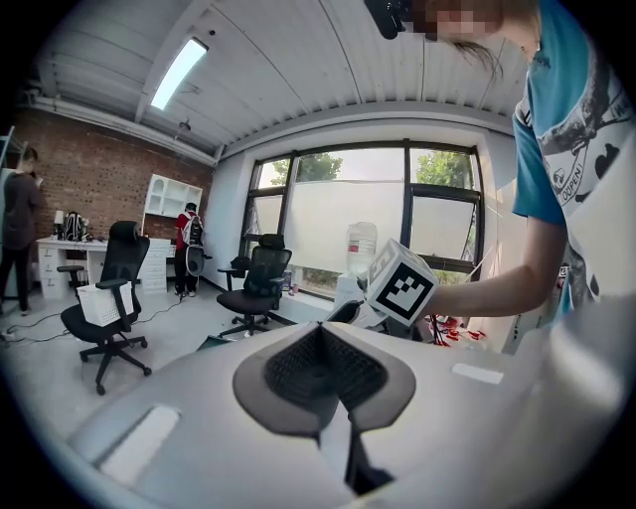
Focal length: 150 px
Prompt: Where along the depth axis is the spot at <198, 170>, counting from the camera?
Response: 7.5 feet

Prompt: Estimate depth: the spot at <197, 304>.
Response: 5.5 feet

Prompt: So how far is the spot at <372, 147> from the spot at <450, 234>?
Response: 4.8 feet

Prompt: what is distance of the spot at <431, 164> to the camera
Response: 4.7 feet

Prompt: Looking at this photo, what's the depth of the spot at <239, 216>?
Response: 7.9 feet

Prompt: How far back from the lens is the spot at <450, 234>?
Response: 4.5 feet

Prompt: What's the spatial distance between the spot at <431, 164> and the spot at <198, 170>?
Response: 12.9 feet

